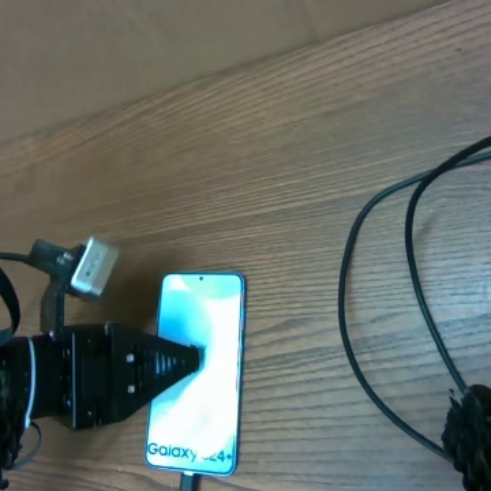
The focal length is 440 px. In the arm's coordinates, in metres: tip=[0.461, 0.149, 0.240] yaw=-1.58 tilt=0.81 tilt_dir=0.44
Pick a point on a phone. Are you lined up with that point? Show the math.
Phone: at (192, 424)
Spot straight below the gripper: (392, 383)
Offset right in the image ≈ -0.158 m
Offset up in the image ≈ -0.034 m
Image right, in the arm's axes = (cos(yaw), sin(yaw)) = (cos(-1.58), sin(-1.58)) = (-0.009, -1.000)
Image up, in the arm's axes = (-sin(yaw), cos(yaw)) = (1.000, -0.009)
Move = offset right * image right + offset up * image up = -0.158 * (-0.009, -1.000) + (-0.034) * (1.000, -0.009) = (-0.033, 0.158) m
Target = tip + move = (0.461, 0.149) + (-0.033, 0.158) = (0.428, 0.307) m
Distance to move = sqrt((-0.033)^2 + 0.158^2) = 0.161 m
Lined up (within 0.02 m)? 0.161 >= 0.02, so no
